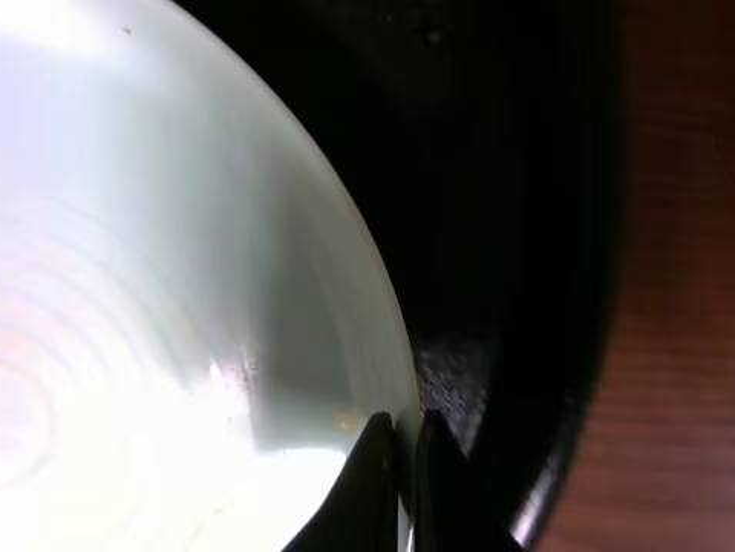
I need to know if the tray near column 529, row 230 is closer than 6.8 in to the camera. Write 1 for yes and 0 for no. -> 1
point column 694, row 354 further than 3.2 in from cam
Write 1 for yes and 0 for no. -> 1
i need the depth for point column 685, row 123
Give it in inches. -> 4.4 in
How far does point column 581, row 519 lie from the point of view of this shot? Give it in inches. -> 4.9 in
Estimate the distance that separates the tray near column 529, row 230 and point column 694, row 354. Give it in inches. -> 2.1 in
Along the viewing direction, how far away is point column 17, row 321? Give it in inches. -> 4.5 in
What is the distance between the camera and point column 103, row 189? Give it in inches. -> 4.3 in
